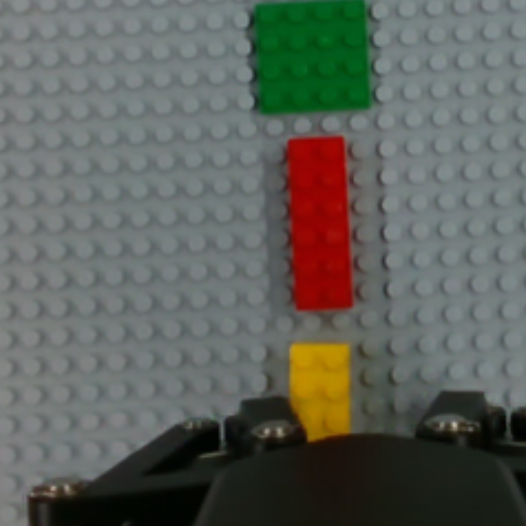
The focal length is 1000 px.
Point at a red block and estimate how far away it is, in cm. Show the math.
Pixel: (312, 153)
Edges: (315, 137), (324, 307)
Size in the image = √((324 - 315)² + (307 - 137)²) = 170 px
Real size ≈ 4.7 cm
Distance = focal length × real size / size in the image = 1000 × 4.7 / 170 = 27.6 cm
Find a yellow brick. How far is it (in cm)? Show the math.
Pixel: (319, 359)
Edges: (292, 392), (347, 391)
Size in the image = √((347 - 292)² + (392 - 391)²) = 55 px
Real size ≈ 1.5 cm
Distance = focal length × real size / size in the image = 1000 × 1.5 / 55 = 27.3 cm
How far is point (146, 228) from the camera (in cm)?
28.3
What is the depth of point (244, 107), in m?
0.28
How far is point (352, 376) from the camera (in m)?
0.28
